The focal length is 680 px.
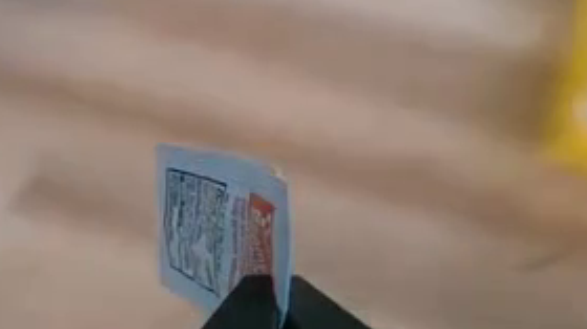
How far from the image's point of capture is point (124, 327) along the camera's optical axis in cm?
25.6

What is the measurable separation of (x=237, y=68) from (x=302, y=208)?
0.213 ft

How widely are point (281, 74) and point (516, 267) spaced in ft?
0.396

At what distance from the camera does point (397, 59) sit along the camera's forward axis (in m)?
0.292

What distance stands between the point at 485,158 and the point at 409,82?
1.70 inches

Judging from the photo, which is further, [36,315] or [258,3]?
[258,3]

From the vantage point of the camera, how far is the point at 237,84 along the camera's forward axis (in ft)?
0.929

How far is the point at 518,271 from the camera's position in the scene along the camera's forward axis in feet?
0.902

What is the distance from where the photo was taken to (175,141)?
0.275 meters

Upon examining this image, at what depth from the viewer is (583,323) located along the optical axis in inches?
10.72

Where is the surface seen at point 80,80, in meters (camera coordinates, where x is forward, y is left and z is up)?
(0.278, 0.090, 0.035)

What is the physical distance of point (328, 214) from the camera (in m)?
0.274

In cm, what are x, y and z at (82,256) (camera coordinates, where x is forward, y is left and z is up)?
(26.1, 8.4, -3.7)

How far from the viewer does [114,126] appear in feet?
0.900

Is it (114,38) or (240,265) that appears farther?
(114,38)

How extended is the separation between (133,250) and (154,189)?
26 millimetres
